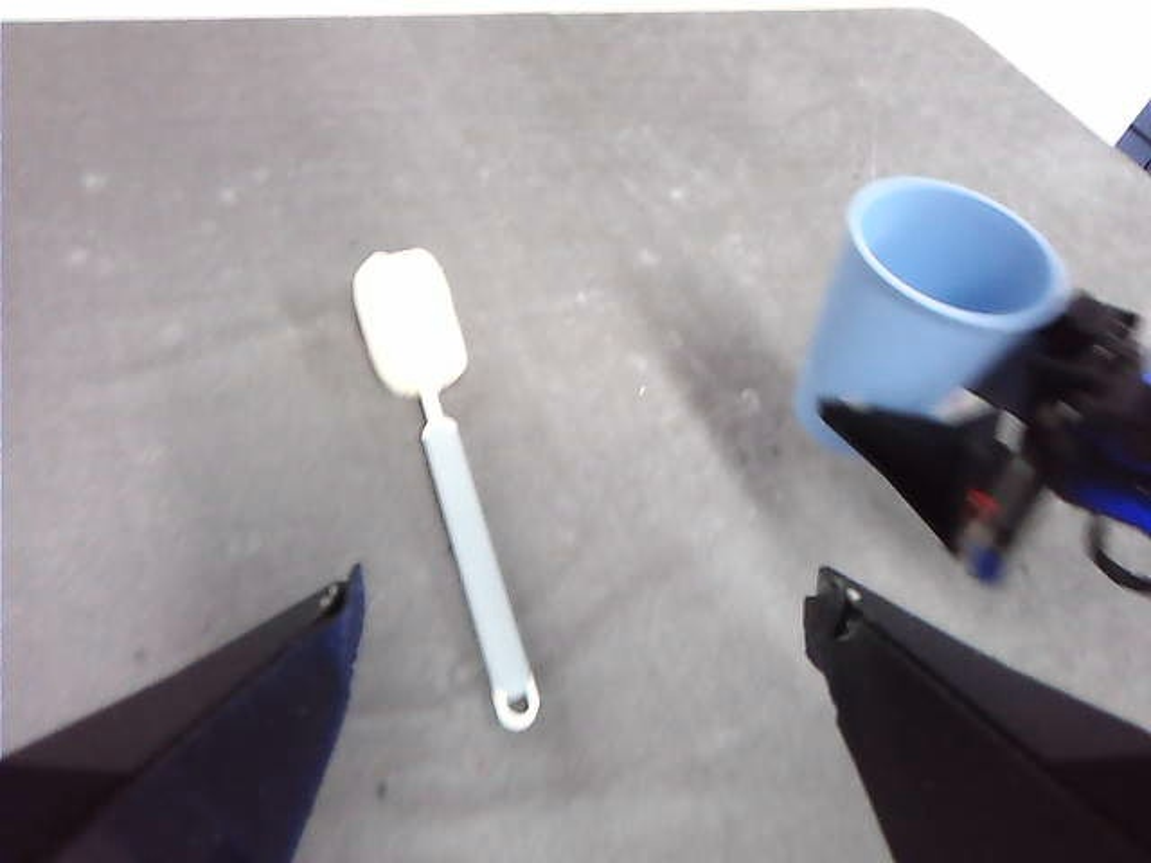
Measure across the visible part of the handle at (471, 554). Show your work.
Physical size ≈ 17.0 cm
Opposite edges: (431, 418), (524, 728)
Size in pixels = sqrt((524 - 431)^2 + (728 - 418)^2) = 324 px
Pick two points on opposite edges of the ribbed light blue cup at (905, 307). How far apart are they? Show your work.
Physical size ≈ 8.2 cm
Opposite edges: (847, 234), (965, 384)
Size in pixels = sqrt((965 - 847)^2 + (384 - 234)^2) = 191 px
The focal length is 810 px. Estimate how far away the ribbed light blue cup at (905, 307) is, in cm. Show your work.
Depth = focal length * physical size / size in pixels = 810 * 8.2 / 191 = 34.8 cm
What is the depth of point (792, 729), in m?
0.404
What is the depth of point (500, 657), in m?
0.389
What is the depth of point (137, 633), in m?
0.365
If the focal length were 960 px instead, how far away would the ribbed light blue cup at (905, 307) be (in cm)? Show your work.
Depth = focal length * physical size / size in pixels = 960 * 8.2 / 191 = 41.2 cm
